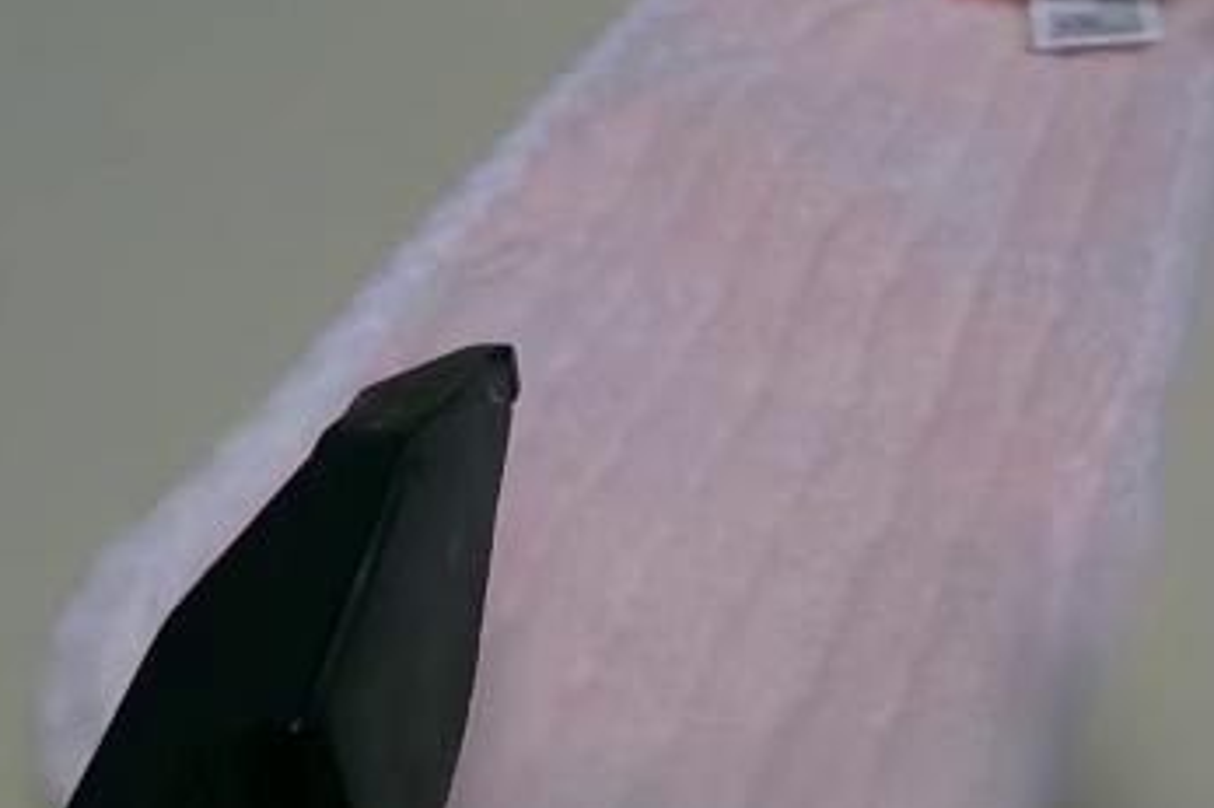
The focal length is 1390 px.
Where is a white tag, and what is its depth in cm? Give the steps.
Location: (1079, 5)
Edge pixels: (1029, 12), (1155, 5)
Span in pixels = sqrt((1155 - 1029)^2 + (12 - 5)^2) = 126 px
True span: about 2.6 cm
Distance = focal length * true span / span in pixels = 1390 * 2.6 / 126 = 28.7 cm
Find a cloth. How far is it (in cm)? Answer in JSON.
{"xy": [830, 260], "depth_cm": 22.7}
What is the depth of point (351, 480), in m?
0.093
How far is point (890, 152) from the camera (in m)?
0.249
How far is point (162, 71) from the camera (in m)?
0.288
